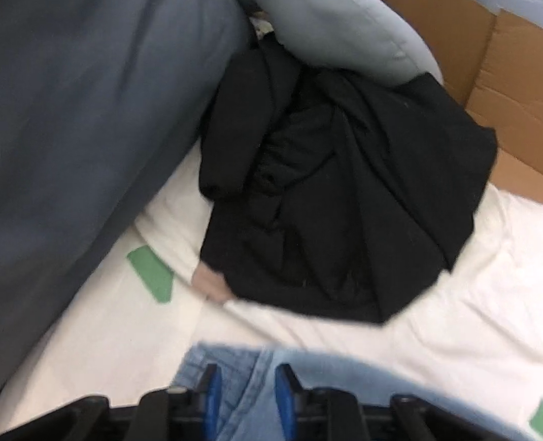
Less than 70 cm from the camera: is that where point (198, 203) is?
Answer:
Yes
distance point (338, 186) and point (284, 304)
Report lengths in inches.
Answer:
3.8 in
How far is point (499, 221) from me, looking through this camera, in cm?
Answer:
36.8 cm
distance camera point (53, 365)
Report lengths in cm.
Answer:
23.0 cm
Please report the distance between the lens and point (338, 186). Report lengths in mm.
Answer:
283 mm
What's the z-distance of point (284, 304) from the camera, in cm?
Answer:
26.2 cm
